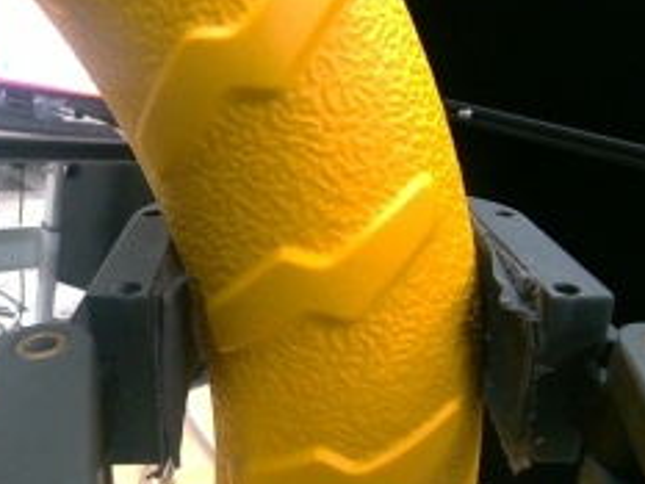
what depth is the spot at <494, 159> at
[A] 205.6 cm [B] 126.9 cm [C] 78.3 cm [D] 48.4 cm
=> B
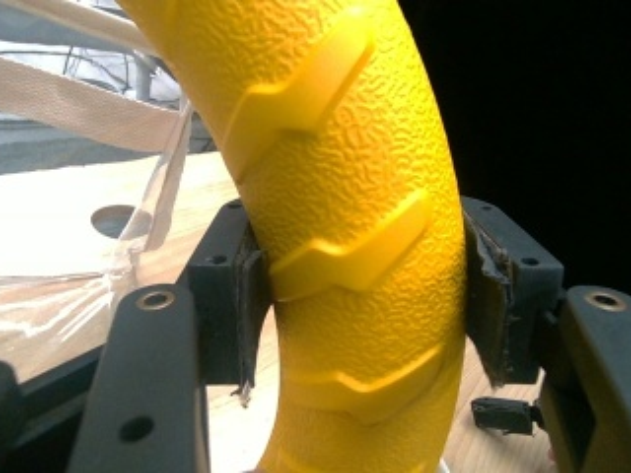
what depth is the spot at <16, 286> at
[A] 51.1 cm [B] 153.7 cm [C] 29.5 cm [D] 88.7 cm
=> C
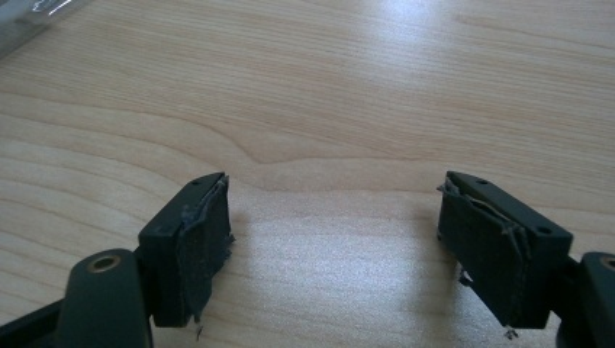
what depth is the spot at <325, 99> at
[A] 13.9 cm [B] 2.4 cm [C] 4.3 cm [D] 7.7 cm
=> A
